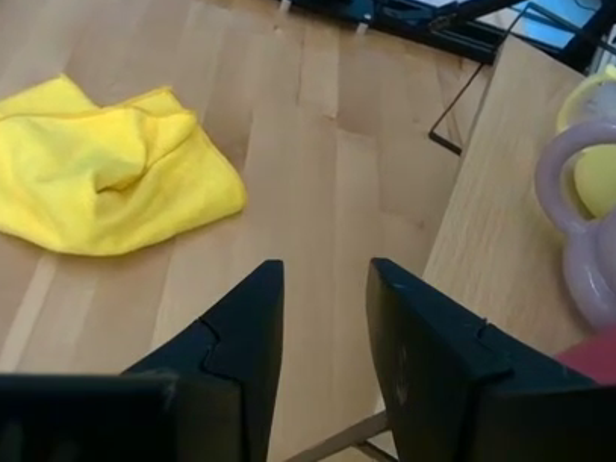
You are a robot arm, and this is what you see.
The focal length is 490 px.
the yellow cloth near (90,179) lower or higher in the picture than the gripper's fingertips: Higher
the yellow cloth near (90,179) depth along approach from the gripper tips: 23.3 cm
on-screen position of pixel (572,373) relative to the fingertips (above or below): Below
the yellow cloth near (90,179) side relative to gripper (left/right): Left
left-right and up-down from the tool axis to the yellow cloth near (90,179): 14.7 cm left and 5.4 cm down
